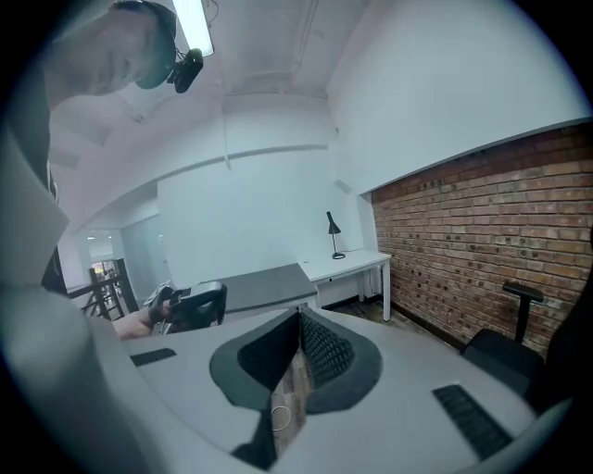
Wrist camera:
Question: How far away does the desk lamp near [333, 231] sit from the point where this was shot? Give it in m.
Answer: 1.35

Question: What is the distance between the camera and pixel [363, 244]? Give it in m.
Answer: 1.49

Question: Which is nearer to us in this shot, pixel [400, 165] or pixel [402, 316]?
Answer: pixel [400, 165]

